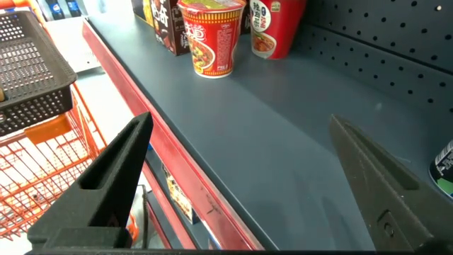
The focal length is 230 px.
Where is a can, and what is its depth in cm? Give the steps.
Location: (276, 15)
Edges: (251, 29), (296, 29)
Size in the image = 296 - 251 = 45 px
Real size ≈ 8.4 cm
Depth = focal length * real size / size in the image = 230 * 8.4 / 45 = 42.9 cm
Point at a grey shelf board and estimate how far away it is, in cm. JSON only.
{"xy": [248, 119], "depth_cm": 31.6}
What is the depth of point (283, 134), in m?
0.295
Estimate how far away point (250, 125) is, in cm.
30.7
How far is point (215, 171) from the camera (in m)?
0.256
